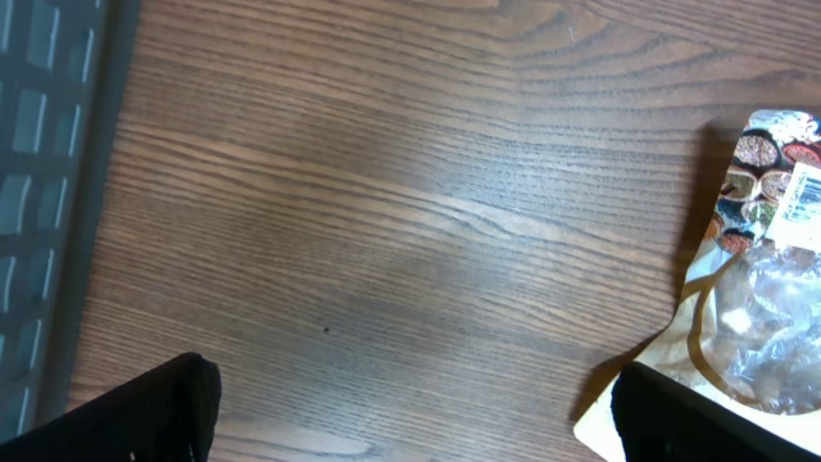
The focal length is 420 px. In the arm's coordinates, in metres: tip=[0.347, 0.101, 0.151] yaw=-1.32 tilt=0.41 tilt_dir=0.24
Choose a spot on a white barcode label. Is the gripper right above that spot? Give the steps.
White barcode label: pixel (793, 230)
Spot straight below the gripper: (409, 276)
Offset right in the picture ≈ 0.190 m
Offset up in the picture ≈ 0.032 m
Picture right, in the arm's axes = (cos(yaw), sin(yaw)) = (cos(-1.32), sin(-1.32)) = (0.248, -0.969)
Picture up, in the arm's axes = (-sin(yaw), cos(yaw)) = (0.969, 0.248)
Move = offset right * picture right + offset up * picture up = 0.190 * (0.248, -0.969) + 0.032 * (0.969, 0.248) = (0.078, -0.176) m
New position = tip + move = (0.347, 0.101) + (0.078, -0.176) = (0.425, -0.075) m
Distance to move = sqrt(0.078^2 + (-0.176)^2) = 0.193 m
Lined up (within 0.02 m)? 0.193 >= 0.02, so no
